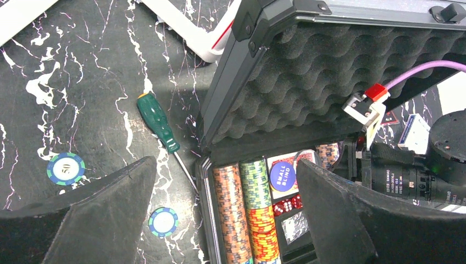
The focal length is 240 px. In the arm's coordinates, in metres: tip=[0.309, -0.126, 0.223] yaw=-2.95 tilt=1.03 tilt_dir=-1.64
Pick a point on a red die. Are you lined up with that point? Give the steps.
Red die: pixel (278, 210)
Spot straight below the gripper: (168, 159)
Offset right in the picture ≈ 0.168 m
Offset up in the picture ≈ -0.078 m
Picture right, in the arm's axes = (cos(yaw), sin(yaw)) = (cos(-2.95), sin(-2.95)) = (-0.982, -0.190)
Picture up, in the arm's axes = (-sin(yaw), cos(yaw)) = (0.190, -0.982)
Move = offset right * picture right + offset up * picture up = 0.168 * (-0.982, -0.190) + (-0.078) * (0.190, -0.982) = (-0.180, 0.045) m
Goal = tip + move = (0.309, -0.126) + (-0.180, 0.045) = (0.129, -0.081) m
Distance to move = sqrt((-0.180)^2 + 0.045^2) = 0.186 m
Lined up (within 0.02 m)? 0.186 >= 0.02, so no
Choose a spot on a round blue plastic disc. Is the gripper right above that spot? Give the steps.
Round blue plastic disc: pixel (65, 167)
Spot straight below the gripper: (168, 159)
Offset right in the picture ≈ -0.124 m
Offset up in the picture ≈ -0.011 m
Picture right, in the arm's axes = (cos(yaw), sin(yaw)) = (cos(-2.95), sin(-2.95)) = (-0.982, -0.190)
Picture up, in the arm's axes = (-sin(yaw), cos(yaw)) = (0.190, -0.982)
Move = offset right * picture right + offset up * picture up = -0.124 * (-0.982, -0.190) + (-0.011) * (0.190, -0.982) = (0.120, 0.034) m
Goal = tip + move = (0.309, -0.126) + (0.120, 0.034) = (0.429, -0.092) m
Distance to move = sqrt(0.120^2 + 0.034^2) = 0.125 m
Lined up (within 0.02 m)? 0.125 >= 0.02, so no
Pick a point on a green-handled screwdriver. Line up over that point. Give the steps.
Green-handled screwdriver: pixel (153, 114)
Spot straight below the gripper: (168, 159)
Offset right in the picture ≈ -0.026 m
Offset up in the picture ≈ 0.060 m
Picture right, in the arm's axes = (cos(yaw), sin(yaw)) = (cos(-2.95), sin(-2.95)) = (-0.982, -0.190)
Picture up, in the arm's axes = (-sin(yaw), cos(yaw)) = (0.190, -0.982)
Move = offset right * picture right + offset up * picture up = -0.026 * (-0.982, -0.190) + 0.060 * (0.190, -0.982) = (0.037, -0.054) m
Goal = tip + move = (0.309, -0.126) + (0.037, -0.054) = (0.346, -0.180) m
Distance to move = sqrt(0.037^2 + (-0.054)^2) = 0.065 m
Lined up before the move (within 0.02 m)? 0.065 >= 0.02, so no
